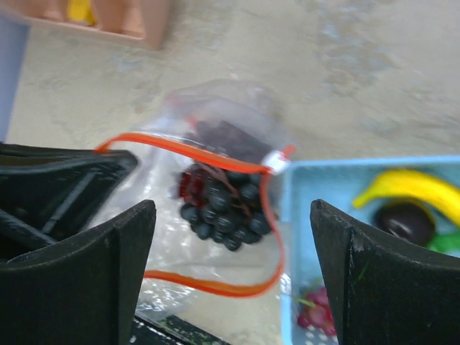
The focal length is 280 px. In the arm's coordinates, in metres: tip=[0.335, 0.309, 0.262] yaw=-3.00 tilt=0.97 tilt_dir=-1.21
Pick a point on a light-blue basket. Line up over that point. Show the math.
Light-blue basket: pixel (333, 181)
Going straight down, the gripper lands at: (280, 196)
Offset right in the image ≈ 0.055 m
Offset up in the image ≈ 0.017 m
Image right, in the arm's axes = (cos(yaw), sin(yaw)) = (cos(-3.00), sin(-3.00)) = (-0.990, -0.141)
Image up, in the arm's axes = (-sin(yaw), cos(yaw)) = (0.141, -0.990)
Move = offset right × image right + offset up × image up = 0.055 × (-0.990, -0.141) + 0.017 × (0.141, -0.990) = (-0.052, -0.025) m
New position = tip + move = (0.335, 0.309) + (-0.052, -0.025) = (0.283, 0.284) m
Distance to move = √((-0.052)² + (-0.025)²) = 0.058 m
Lined up before moving (within 0.02 m)? 0.058 ≥ 0.02, so no
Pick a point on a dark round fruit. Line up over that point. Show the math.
Dark round fruit: pixel (259, 226)
Going straight down, the gripper lands at: (280, 196)
Offset right in the image ≈ -0.009 m
Offset up in the image ≈ -0.024 m
Image right, in the arm's axes = (cos(yaw), sin(yaw)) = (cos(-3.00), sin(-3.00)) = (-0.990, -0.141)
Image up, in the arm's axes = (-sin(yaw), cos(yaw)) = (0.141, -0.990)
Move = offset right × image right + offset up × image up = -0.009 × (-0.990, -0.141) + (-0.024) × (0.141, -0.990) = (0.006, 0.025) m
New position = tip + move = (0.335, 0.309) + (0.006, 0.025) = (0.341, 0.334) m
Distance to move = √(0.006² + 0.025²) = 0.026 m
Lined up before moving (within 0.02 m)? 0.026 ≥ 0.02, so no
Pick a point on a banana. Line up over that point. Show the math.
Banana: pixel (395, 182)
Going straight down, the gripper lands at: (280, 196)
Offset right in the image ≈ 0.122 m
Offset up in the image ≈ 0.014 m
Image right, in the arm's axes = (cos(yaw), sin(yaw)) = (cos(-3.00), sin(-3.00)) = (-0.990, -0.141)
Image up, in the arm's axes = (-sin(yaw), cos(yaw)) = (0.141, -0.990)
Move = offset right × image right + offset up × image up = 0.122 × (-0.990, -0.141) + 0.014 × (0.141, -0.990) = (-0.119, -0.031) m
New position = tip + move = (0.335, 0.309) + (-0.119, -0.031) = (0.216, 0.278) m
Distance to move = √((-0.119)² + (-0.031)²) = 0.123 m
Lined up before moving (within 0.02 m)? 0.123 ≥ 0.02, so no
